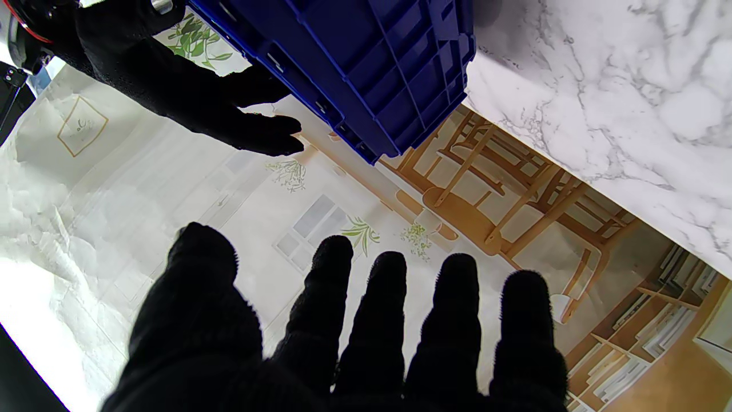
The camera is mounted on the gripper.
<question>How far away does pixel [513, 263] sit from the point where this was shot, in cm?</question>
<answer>57.9 cm</answer>
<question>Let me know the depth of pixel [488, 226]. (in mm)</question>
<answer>597 mm</answer>
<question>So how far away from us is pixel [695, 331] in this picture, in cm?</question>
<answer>52.9 cm</answer>
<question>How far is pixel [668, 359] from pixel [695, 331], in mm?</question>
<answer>67 mm</answer>
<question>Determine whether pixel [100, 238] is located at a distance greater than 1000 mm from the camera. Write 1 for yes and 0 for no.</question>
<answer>0</answer>
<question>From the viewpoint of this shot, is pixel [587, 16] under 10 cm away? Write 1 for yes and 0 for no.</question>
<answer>0</answer>
